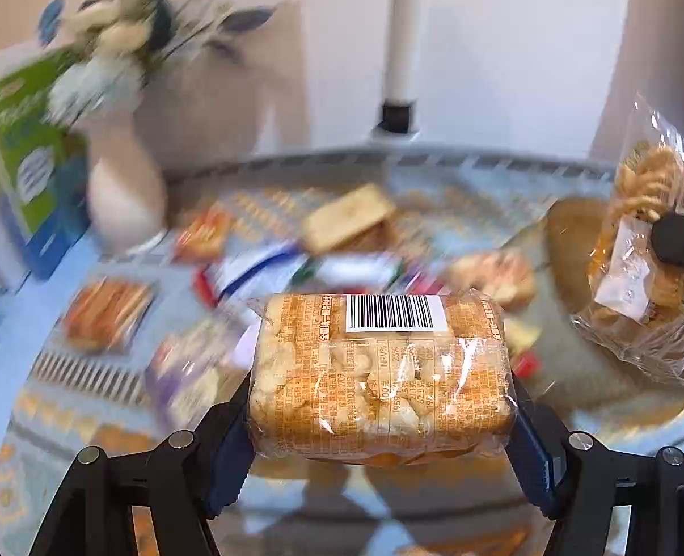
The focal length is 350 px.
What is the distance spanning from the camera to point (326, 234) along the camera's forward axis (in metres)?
0.299

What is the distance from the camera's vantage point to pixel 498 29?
11.12 inches

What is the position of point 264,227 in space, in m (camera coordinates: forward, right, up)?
(0.383, -0.088, 0.056)

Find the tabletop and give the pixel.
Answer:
(52,429)

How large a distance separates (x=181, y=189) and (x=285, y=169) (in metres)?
0.145

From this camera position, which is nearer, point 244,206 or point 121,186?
point 121,186

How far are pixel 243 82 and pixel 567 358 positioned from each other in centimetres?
45.1

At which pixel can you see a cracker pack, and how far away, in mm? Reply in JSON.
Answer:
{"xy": [380, 380], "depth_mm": 88}

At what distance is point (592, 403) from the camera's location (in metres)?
0.231

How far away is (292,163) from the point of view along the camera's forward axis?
1.133ft

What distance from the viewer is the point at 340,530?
0.577 ft

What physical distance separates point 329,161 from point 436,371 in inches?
11.25

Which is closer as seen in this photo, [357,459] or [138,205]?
[357,459]

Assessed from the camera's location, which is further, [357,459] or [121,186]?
[121,186]

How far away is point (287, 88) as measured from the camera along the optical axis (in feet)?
1.166

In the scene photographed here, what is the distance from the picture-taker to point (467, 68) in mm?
320

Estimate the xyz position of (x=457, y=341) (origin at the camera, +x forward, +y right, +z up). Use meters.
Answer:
(0.094, 0.033, -0.018)

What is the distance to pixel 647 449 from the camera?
7.38 inches

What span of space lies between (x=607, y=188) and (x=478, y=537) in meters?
0.424
